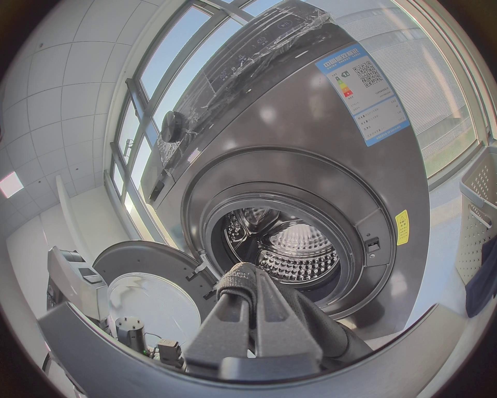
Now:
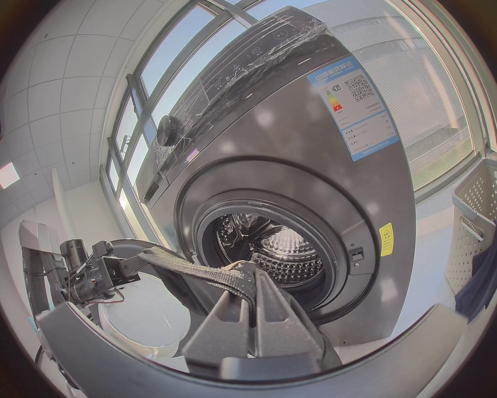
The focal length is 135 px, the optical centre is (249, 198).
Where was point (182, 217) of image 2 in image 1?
[189, 216]
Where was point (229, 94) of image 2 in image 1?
[236, 84]
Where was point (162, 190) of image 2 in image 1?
[168, 188]
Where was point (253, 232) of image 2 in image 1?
[260, 229]
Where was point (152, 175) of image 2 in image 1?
[157, 175]
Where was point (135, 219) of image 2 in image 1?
[141, 221]
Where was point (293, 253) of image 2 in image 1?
[302, 249]
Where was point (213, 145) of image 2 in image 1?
[221, 137]
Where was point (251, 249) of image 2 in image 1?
[260, 247]
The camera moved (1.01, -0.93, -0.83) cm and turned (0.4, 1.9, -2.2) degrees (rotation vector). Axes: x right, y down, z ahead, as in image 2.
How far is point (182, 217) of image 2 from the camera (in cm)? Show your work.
In image 1: (189, 216)
Lens distortion: small
With the camera's turn undone = (189, 216) rotated by (-0.4, -1.9, 2.2) degrees = (183, 215)
Disparity in y = 215 - 217 = -2 px, too small to triangulate
Depth by eye ≈ 30.8 cm
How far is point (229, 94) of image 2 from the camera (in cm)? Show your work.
In image 1: (236, 84)
Lens distortion: too large to triangulate
Depth by eye ≈ 14.9 cm
